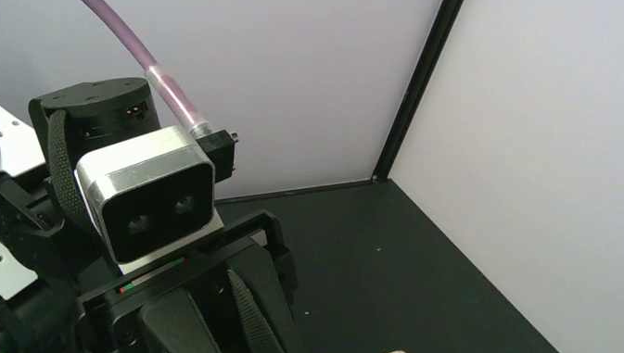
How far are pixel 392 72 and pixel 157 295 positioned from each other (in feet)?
2.676

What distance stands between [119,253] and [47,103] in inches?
4.51

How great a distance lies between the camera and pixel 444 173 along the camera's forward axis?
89.8cm

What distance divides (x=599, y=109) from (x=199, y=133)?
0.679 m

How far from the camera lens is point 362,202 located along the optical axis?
0.922 metres

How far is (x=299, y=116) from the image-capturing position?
2.722ft

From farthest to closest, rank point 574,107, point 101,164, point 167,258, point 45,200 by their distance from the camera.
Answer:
1. point 574,107
2. point 45,200
3. point 167,258
4. point 101,164

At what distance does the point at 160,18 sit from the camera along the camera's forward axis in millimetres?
592

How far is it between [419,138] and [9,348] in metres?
0.832

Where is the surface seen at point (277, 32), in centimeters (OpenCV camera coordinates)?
(-6.0, -25.2, 69.9)

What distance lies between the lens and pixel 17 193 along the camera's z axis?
0.254 meters

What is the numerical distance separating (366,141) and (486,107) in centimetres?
28.6

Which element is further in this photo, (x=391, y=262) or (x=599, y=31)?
(x=391, y=262)

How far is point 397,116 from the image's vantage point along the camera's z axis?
0.976 m

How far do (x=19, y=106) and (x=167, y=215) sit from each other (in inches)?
22.99

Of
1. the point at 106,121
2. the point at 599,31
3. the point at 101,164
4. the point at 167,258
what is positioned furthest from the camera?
the point at 599,31

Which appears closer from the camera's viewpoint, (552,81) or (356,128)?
(552,81)

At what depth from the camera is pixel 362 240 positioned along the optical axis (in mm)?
815

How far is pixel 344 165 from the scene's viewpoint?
992 mm

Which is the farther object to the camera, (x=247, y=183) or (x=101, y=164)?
(x=247, y=183)

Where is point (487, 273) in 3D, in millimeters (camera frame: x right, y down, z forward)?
(356, 198, 826)

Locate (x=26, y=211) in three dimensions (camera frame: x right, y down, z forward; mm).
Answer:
(-181, 22, 248)

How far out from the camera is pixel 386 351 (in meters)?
0.620
